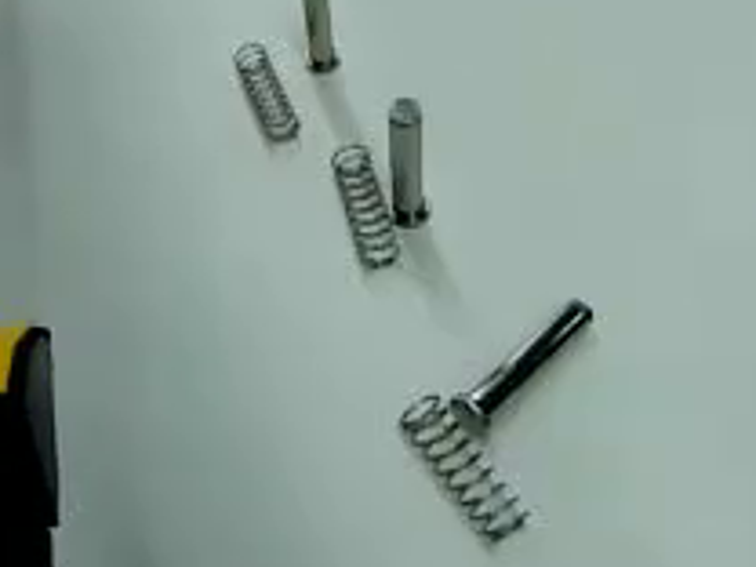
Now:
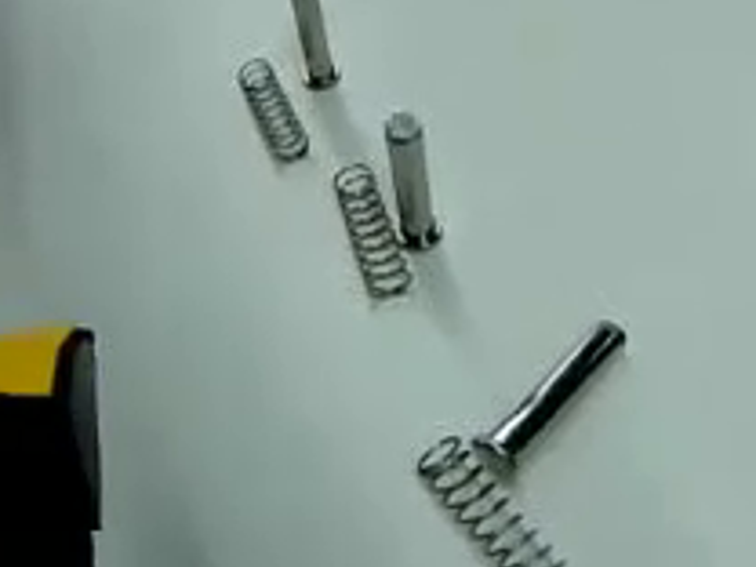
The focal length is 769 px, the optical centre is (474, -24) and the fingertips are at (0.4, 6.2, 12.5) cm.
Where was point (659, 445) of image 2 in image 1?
[623, 413]
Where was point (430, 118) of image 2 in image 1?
[422, 105]
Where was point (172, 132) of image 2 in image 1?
[169, 110]
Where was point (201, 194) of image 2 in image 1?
[195, 170]
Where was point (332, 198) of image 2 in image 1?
[330, 174]
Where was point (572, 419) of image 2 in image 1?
[541, 386]
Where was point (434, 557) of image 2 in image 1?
[408, 507]
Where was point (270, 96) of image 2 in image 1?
[263, 78]
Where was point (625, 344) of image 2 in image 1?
[593, 321]
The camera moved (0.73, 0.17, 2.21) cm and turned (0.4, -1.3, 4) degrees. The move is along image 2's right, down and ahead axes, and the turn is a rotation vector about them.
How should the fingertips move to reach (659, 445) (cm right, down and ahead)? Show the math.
Same point in image 1: (623, 413)
Lens distortion: too large to triangulate
Estimated depth ≈ 19.2 cm
Right of the camera ≈ 5.5 cm
Down from the camera ≈ 13.9 cm
From the fingertips = (right, down, depth) − fingertips = (5.5, 13.9, 19.2) − (0.4, 6.2, 12.5) = (5.1, 7.7, 6.7) cm
Between the fingers? no
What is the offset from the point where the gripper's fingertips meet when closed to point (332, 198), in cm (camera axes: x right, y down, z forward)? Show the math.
Same point in image 1: (330, 174)
Lens distortion: small
Corrected for the turn = (330, 174) rotated by (-0.4, 1.3, -4) degrees = (362, 188)
Shift in x = 362 − 332 = 30 px
Pixels from centre = 362 − 474 = -112 px
Depth = (focal length × move right − pixels from centre × move ahead) ÷ shift = (769 × 0.73 − (-112) × 2.21) ÷ 30 = (561.37 − (-247.52)) ÷ 30 = 808.89 ÷ 30 = 27.0 cm
Right of the camera ≈ -5.2 cm
Down from the camera ≈ 8.1 cm
From the fingertips = (right, down, depth) − fingertips = (-5.2, 8.1, 27.0) − (0.4, 6.2, 12.5) = (-5.6, 1.9, 14.5) cm
Between the fingers? no
